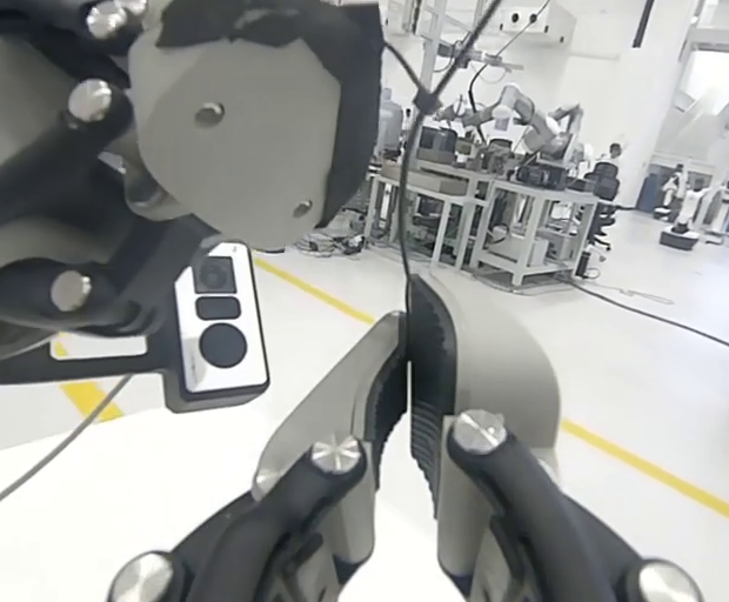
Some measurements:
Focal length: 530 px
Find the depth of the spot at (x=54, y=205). Roughly 101 mm from the viewpoint.
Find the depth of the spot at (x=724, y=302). Roughly 4553 mm from the viewpoint.
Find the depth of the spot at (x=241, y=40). Roughly 88 mm from the viewpoint.
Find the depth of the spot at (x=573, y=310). Roughly 3714 mm from the viewpoint.
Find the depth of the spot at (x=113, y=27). Roughly 105 mm from the viewpoint.
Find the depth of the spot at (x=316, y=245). Roughly 3977 mm from the viewpoint.
